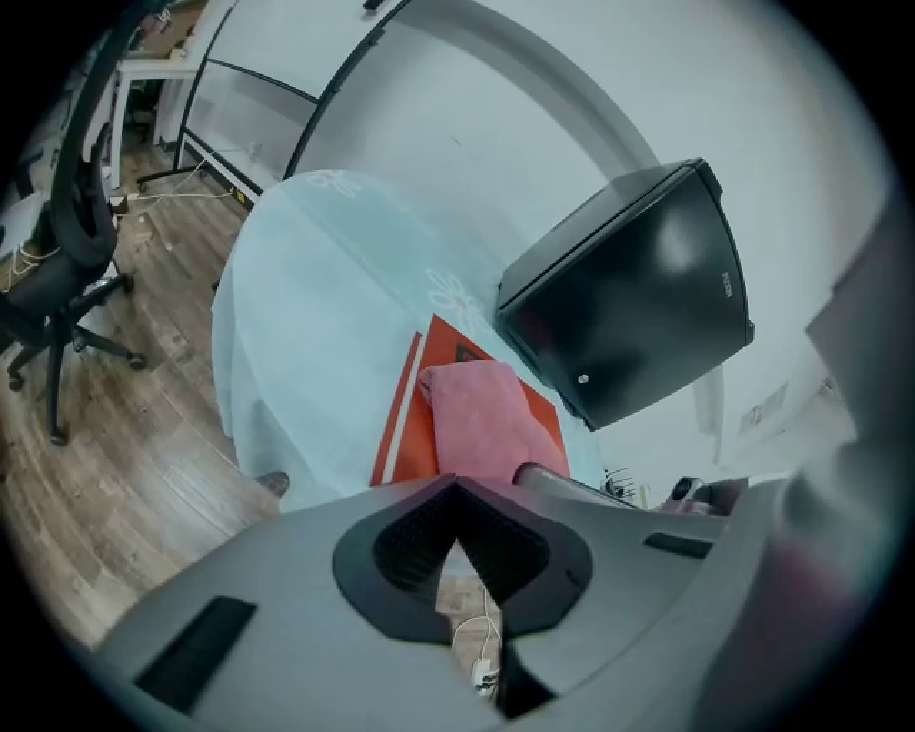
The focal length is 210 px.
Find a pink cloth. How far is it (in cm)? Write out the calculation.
Location: (488, 431)
Opposite edges: (435, 435), (531, 413)
Size in pixels = √((531 - 435)² + (435 - 413)²) = 98 px
True size ≈ 7.9 cm
Depth = focal length × true size / size in pixels = 210 × 7.9 / 98 = 16.9 cm
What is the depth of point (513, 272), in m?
0.525
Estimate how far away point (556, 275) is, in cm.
31.1
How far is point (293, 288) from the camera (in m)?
0.159
